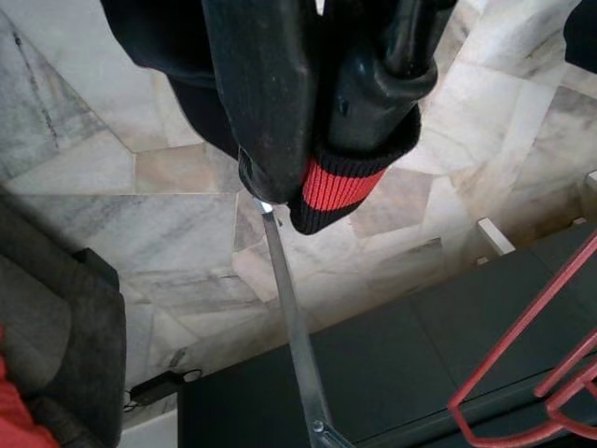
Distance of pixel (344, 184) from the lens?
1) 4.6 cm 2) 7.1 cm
2)
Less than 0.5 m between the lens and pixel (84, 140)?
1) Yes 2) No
2)
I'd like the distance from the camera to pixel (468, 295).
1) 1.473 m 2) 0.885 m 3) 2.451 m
2)
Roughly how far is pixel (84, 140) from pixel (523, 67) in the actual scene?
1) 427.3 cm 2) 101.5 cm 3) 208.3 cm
2)
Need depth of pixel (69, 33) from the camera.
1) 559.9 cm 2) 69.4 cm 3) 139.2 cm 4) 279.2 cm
2)
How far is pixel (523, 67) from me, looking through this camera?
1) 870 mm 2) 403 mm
1)
